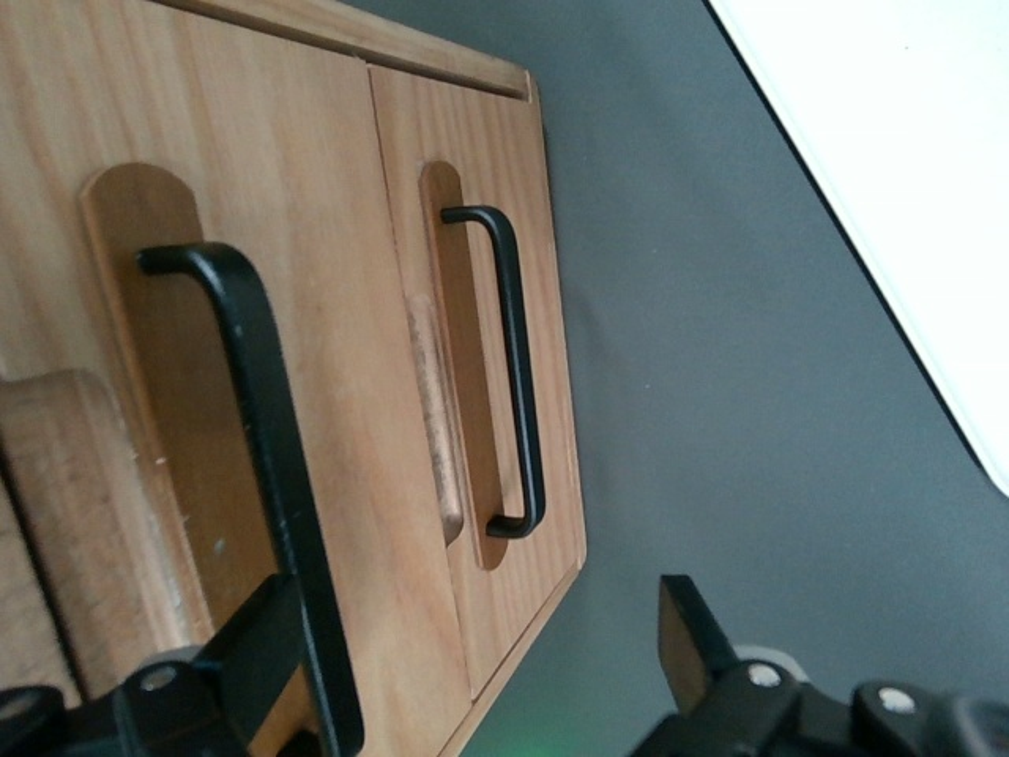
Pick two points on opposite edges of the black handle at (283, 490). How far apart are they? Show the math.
Real size ≈ 12.7 cm
Opposite edges: (189, 245), (351, 665)
Apparent size = √((351 − 189)² + (665 − 245)²) = 450 px
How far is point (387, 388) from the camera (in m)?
0.251
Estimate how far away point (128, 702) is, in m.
0.093
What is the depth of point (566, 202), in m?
0.393
